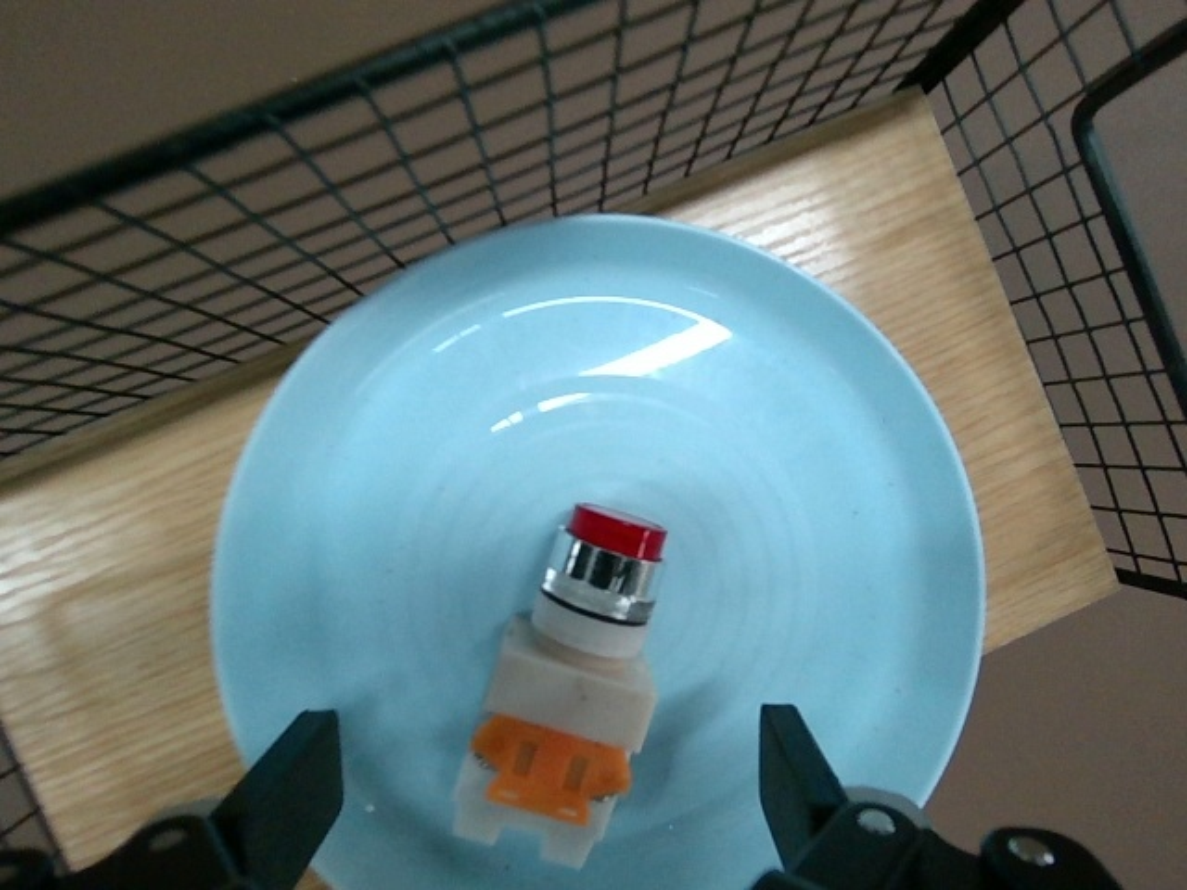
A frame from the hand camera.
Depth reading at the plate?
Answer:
7.9 inches
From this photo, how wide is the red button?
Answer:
1.5 inches
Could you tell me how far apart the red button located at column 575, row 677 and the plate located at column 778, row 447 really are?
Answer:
3.3 inches
